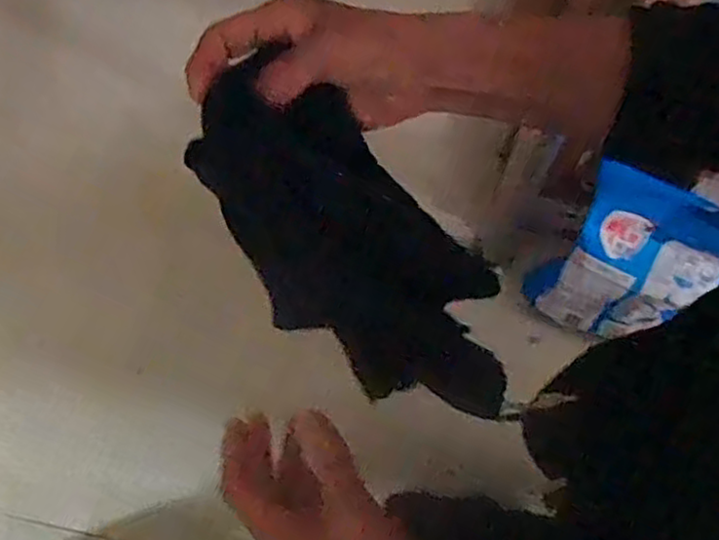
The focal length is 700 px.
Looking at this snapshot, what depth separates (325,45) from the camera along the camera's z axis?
1.234 ft

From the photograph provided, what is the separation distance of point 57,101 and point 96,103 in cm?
9.3

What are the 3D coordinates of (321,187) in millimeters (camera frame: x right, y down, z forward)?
(-23, -50, 424)

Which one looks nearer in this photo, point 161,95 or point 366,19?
point 366,19

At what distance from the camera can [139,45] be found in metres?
1.776

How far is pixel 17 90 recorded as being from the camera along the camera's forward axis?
68.14 inches

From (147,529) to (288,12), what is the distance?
1.156m

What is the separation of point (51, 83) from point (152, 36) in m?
0.280

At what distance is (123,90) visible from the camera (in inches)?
70.99

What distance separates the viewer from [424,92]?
1.291 feet

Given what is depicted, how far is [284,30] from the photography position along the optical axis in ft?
1.229

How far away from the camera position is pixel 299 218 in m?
0.430

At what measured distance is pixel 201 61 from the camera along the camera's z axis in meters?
0.374

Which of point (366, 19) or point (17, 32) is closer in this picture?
point (366, 19)

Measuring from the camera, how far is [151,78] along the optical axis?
71.21 inches

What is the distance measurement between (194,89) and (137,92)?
5.129 feet

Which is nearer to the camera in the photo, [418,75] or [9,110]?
[418,75]

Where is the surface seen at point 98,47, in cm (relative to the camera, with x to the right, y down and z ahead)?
(-65.8, -56.2, 175.5)

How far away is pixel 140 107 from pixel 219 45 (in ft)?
5.117

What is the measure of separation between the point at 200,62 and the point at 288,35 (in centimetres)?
5.0

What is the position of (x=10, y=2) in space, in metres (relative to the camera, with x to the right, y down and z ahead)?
(-0.842, -0.644, 1.676)
